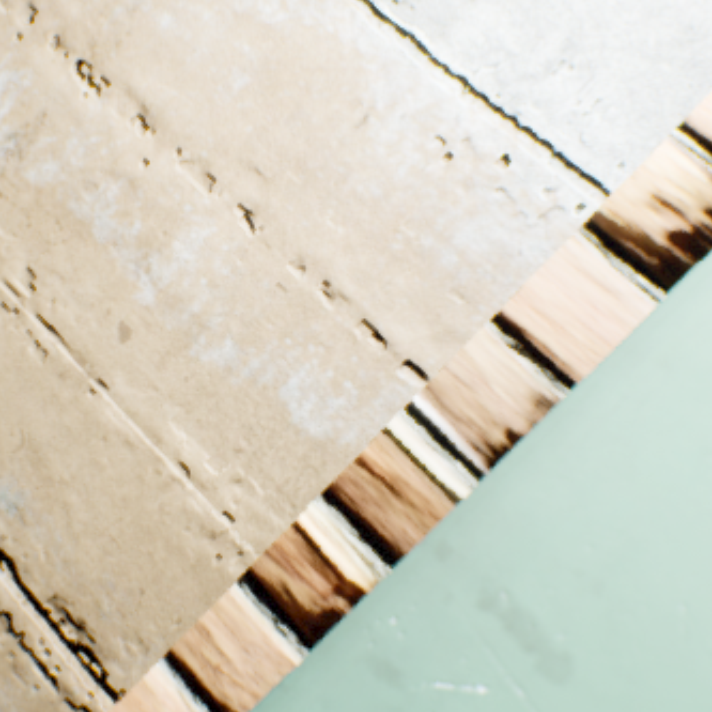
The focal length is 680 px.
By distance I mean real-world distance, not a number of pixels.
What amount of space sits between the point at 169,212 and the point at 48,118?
26 cm

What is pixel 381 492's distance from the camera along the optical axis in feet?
2.12

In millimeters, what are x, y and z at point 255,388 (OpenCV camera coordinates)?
(-149, 47, 972)

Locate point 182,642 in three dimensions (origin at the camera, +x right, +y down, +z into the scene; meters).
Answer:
(-0.17, 0.28, 0.65)

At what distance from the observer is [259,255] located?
0.98m

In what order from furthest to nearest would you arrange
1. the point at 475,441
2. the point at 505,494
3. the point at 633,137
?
1. the point at 633,137
2. the point at 475,441
3. the point at 505,494

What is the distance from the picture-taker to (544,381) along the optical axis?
64 centimetres

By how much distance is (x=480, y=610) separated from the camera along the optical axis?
59 centimetres

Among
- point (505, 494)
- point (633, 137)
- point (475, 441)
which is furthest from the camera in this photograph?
point (633, 137)

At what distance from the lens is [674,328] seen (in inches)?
23.7

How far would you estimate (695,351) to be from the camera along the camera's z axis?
596mm

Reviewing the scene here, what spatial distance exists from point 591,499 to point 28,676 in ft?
2.83

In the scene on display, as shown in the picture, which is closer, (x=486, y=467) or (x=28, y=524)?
(x=486, y=467)

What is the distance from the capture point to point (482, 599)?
590 millimetres

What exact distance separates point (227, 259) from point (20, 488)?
48 cm

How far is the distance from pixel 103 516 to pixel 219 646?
1.35 ft

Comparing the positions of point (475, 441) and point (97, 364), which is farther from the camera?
point (97, 364)

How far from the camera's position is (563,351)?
25.3 inches

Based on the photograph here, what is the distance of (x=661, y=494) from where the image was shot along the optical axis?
0.58m

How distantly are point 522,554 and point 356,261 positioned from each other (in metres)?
0.50

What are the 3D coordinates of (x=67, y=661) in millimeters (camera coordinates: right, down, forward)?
(-433, 458, 964)

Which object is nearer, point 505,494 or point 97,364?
point 505,494

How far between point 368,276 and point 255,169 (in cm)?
23
